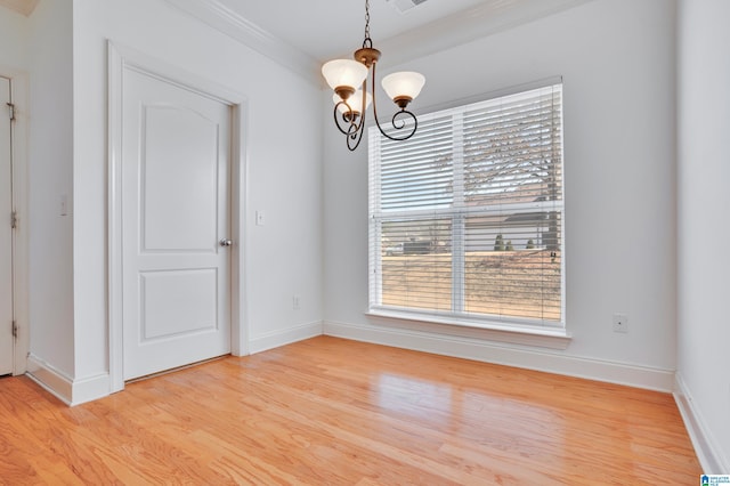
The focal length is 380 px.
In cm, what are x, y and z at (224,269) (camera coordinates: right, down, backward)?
(-109, 21, -291)

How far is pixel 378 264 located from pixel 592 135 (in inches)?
73.8

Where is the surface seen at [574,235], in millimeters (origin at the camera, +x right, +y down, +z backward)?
(1365, -48, -2449)

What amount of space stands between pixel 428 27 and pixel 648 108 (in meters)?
1.67

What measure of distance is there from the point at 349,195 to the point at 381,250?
1.98 feet

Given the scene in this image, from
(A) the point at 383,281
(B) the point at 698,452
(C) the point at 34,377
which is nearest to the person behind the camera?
(B) the point at 698,452

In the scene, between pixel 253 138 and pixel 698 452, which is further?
pixel 253 138

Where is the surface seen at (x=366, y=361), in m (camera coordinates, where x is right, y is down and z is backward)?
(0.01, 0.89, -2.82)

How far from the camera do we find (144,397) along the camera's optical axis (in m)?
2.11

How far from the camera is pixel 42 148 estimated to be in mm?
2342

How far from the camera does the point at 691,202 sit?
179 centimetres

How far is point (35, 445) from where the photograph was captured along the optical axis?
5.29ft

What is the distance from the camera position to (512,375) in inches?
97.4

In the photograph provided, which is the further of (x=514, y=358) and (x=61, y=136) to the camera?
(x=514, y=358)

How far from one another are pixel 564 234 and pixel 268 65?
8.73ft

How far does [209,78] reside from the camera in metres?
2.72

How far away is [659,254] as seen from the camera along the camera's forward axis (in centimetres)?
219

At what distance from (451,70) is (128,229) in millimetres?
2564

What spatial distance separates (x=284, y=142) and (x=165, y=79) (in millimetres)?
1033

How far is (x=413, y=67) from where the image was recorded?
3.13 m

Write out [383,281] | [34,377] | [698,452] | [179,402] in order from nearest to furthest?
1. [698,452]
2. [179,402]
3. [34,377]
4. [383,281]

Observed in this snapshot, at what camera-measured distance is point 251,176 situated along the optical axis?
3012mm
